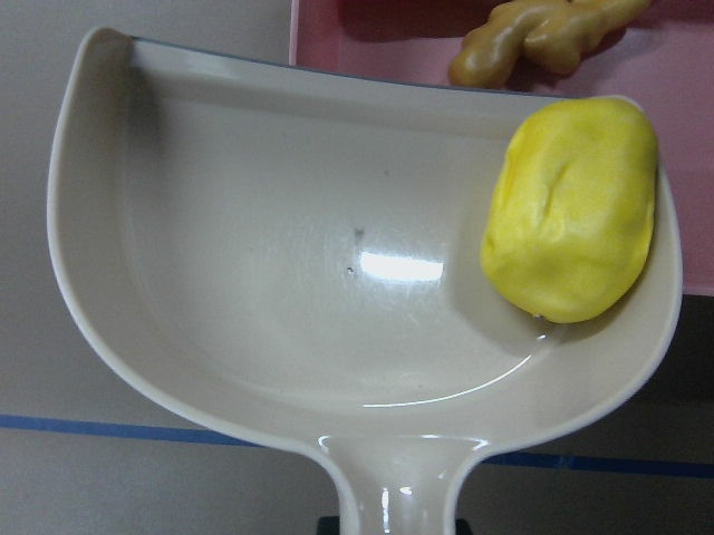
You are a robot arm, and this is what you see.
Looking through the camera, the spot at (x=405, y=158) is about 9 inches away.
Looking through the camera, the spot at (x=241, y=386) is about 8 inches away.
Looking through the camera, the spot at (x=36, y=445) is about 15 inches away.
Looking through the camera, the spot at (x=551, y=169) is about 8 inches away.
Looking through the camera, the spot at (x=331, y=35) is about 13 inches away.
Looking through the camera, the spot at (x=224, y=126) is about 9 inches away.
